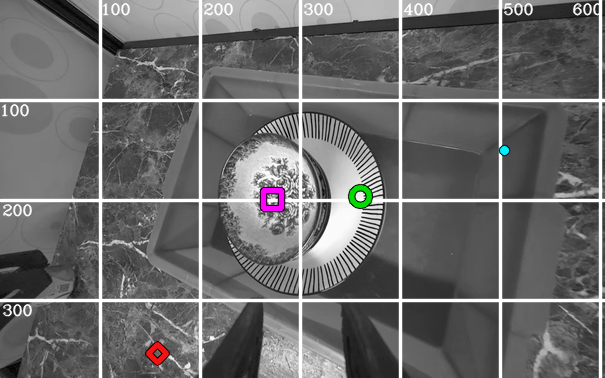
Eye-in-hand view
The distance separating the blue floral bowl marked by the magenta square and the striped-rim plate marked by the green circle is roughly 10 cm.
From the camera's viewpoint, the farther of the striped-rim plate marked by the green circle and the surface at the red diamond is the surface at the red diamond.
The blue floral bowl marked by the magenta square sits 25 cm from the camera.
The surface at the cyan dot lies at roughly 21 cm from the camera.
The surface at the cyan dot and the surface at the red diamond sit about 54 cm from each other.
